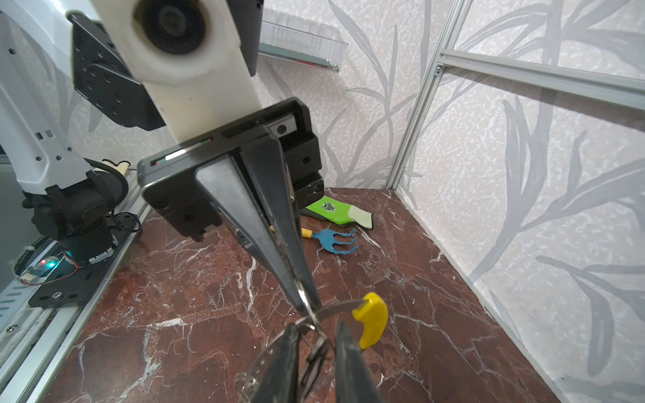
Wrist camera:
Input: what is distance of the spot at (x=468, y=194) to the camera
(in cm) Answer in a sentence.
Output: The spot at (x=468, y=194) is at a depth of 56.3 cm.
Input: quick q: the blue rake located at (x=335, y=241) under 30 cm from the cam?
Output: no
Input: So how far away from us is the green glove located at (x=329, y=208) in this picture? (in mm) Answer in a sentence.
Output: The range from the camera to the green glove located at (x=329, y=208) is 625 mm.
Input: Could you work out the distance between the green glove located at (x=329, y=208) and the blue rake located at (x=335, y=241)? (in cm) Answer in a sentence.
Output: The real-world distance between the green glove located at (x=329, y=208) and the blue rake located at (x=335, y=241) is approximately 10.9 cm.
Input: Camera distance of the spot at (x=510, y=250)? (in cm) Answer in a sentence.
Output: Relative to the camera, the spot at (x=510, y=250) sits at a depth of 47.0 cm.
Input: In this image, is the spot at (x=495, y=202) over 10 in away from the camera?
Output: yes
